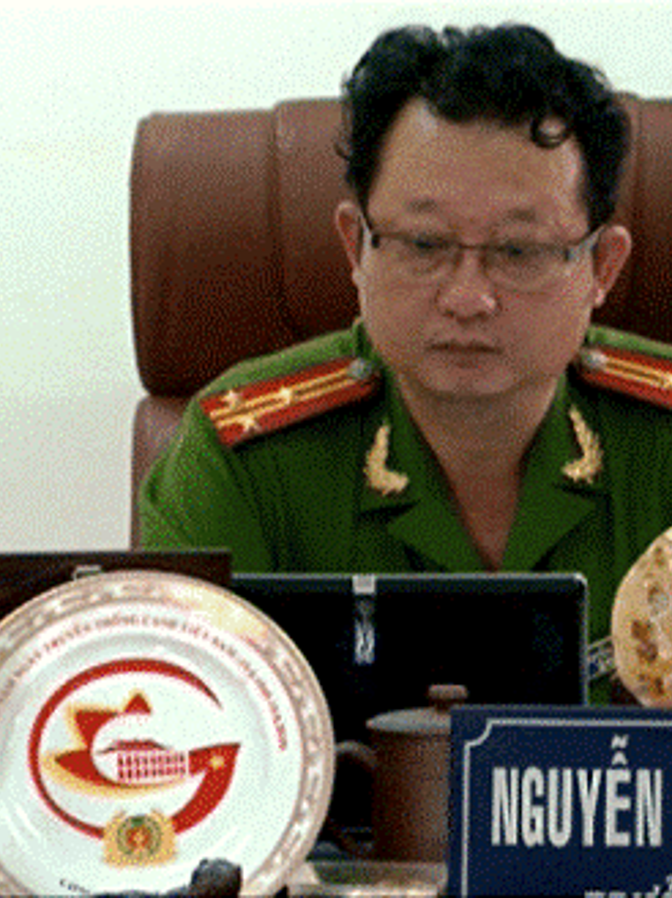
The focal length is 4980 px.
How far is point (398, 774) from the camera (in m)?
2.464
